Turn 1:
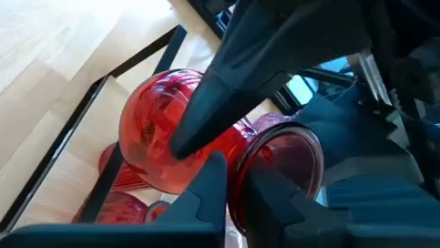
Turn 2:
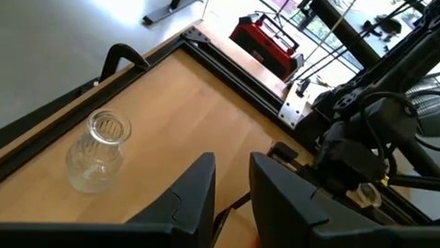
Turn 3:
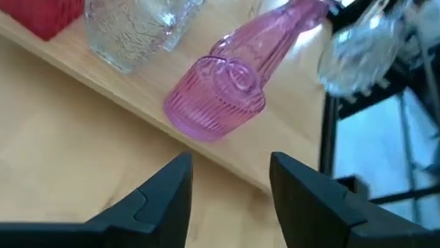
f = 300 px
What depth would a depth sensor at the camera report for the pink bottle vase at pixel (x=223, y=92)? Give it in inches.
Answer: Roughly 9 inches from the viewpoint.
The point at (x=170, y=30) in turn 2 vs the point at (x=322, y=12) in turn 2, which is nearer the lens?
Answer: Looks like the point at (x=322, y=12) in turn 2.
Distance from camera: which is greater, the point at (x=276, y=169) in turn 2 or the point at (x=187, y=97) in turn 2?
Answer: It would be the point at (x=187, y=97) in turn 2.
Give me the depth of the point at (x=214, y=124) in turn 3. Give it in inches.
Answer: It's roughly 10 inches from the lens.
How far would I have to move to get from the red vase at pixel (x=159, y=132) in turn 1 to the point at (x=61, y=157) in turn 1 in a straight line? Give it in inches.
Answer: I'd say 8 inches.
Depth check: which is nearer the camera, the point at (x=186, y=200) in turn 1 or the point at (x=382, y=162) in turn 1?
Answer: Pretty sure it's the point at (x=186, y=200) in turn 1.
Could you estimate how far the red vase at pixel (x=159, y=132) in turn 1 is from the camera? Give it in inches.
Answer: Around 5 inches.
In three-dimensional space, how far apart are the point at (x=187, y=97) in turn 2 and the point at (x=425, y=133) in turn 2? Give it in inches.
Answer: Just about 30 inches.
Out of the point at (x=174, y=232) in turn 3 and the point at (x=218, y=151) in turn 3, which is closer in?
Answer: The point at (x=174, y=232) in turn 3.
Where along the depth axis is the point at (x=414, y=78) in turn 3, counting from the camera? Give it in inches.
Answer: The depth is 29 inches.
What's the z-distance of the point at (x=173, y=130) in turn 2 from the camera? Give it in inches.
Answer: I'd say 21 inches.
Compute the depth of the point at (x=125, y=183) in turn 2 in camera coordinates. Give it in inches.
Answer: It's about 17 inches away.
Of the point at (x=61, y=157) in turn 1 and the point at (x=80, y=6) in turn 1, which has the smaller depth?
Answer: The closer one is the point at (x=61, y=157) in turn 1.
